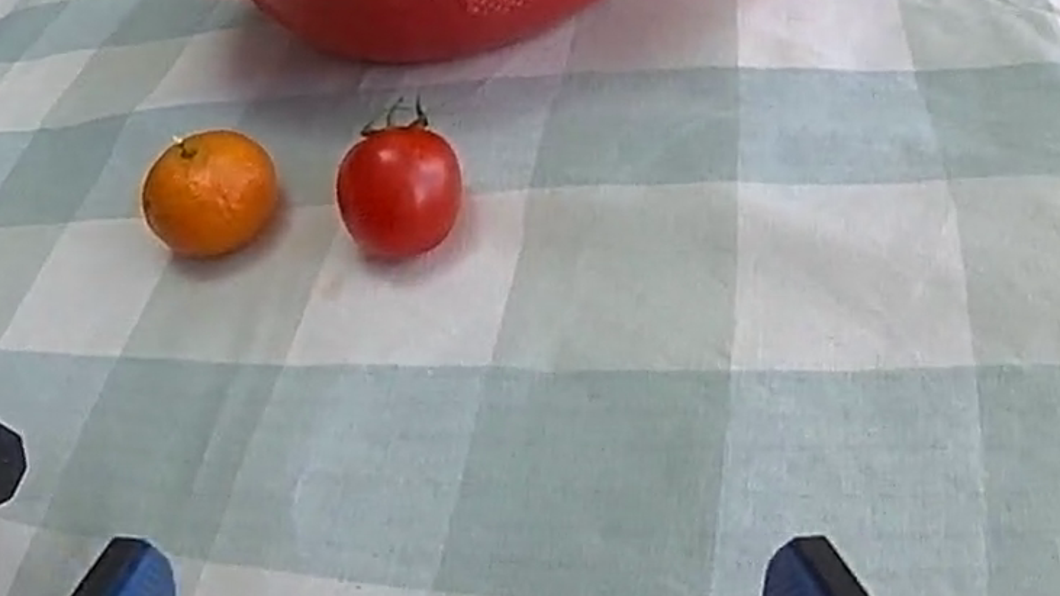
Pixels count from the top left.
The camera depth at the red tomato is 21 cm.
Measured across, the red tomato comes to 3 cm.
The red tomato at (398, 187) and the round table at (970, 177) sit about 14 cm from each other.
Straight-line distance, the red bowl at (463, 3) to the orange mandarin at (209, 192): 9 cm.
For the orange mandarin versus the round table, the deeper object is the orange mandarin.
